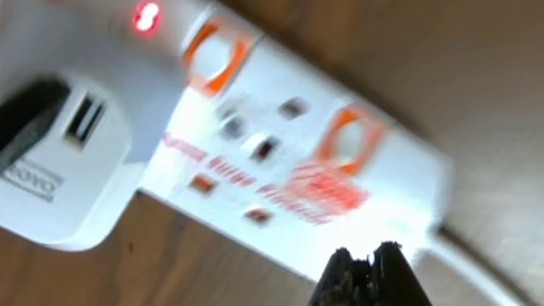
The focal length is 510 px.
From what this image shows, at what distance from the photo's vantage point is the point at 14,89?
0.448 ft

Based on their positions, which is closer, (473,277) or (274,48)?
(274,48)

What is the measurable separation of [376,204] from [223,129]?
6.0 centimetres

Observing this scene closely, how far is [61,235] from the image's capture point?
0.510ft

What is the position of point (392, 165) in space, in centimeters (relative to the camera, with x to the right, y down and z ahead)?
(4.4, 0.4, 17.9)

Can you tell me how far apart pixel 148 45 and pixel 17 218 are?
6.1 centimetres

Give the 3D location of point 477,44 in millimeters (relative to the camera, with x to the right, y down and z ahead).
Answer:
(80, -42, 184)

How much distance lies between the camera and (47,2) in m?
0.16

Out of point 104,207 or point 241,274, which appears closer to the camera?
point 104,207

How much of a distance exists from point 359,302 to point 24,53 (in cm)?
11.2

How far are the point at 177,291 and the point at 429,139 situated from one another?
0.12m

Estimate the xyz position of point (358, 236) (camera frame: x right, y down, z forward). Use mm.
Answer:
(32, 30, 184)

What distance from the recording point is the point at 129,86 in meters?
0.14

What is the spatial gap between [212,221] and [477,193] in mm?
109

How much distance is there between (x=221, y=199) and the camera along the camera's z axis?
185mm

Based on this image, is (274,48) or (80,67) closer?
(80,67)

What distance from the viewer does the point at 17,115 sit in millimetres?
127

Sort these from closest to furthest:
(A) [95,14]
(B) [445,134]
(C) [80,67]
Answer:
(C) [80,67] < (A) [95,14] < (B) [445,134]

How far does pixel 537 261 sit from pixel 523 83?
0.08 metres

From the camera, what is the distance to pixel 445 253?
0.693ft

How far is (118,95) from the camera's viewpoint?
0.14 m

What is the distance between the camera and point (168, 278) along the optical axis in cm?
22.6

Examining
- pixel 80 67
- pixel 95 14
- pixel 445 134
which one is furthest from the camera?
pixel 445 134
